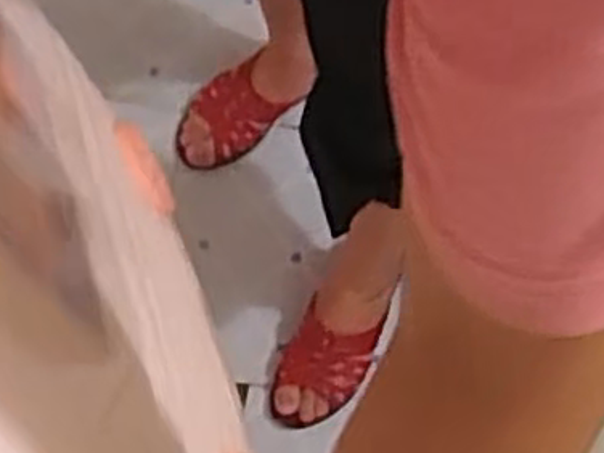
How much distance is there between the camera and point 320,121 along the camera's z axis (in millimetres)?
882

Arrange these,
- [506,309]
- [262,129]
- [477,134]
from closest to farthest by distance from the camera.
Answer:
[477,134] → [506,309] → [262,129]

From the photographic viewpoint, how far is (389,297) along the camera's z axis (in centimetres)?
110.4

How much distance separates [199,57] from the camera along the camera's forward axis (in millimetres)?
1247

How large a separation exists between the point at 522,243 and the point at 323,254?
3.199 ft

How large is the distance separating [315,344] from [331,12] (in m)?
0.394

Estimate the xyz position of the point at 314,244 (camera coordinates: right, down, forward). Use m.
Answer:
(0.014, 0.021, 1.186)

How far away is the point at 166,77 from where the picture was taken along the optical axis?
1242 mm

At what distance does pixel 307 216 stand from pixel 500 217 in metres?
0.990

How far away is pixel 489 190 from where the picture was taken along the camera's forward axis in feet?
0.671

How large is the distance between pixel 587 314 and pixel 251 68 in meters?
0.967

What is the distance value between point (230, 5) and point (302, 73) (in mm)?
202

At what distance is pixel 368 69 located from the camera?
2.770ft

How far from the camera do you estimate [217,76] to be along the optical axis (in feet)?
4.013

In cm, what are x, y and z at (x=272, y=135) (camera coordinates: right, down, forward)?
(-3.3, -10.5, 122.3)

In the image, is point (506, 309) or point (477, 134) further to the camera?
point (506, 309)

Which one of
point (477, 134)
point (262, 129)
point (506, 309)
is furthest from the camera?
point (262, 129)

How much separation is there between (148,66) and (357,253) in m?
0.347

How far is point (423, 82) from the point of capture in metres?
0.216

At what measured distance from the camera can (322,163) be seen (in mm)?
885

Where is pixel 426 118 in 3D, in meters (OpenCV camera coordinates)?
(0.026, -0.023, 0.218)
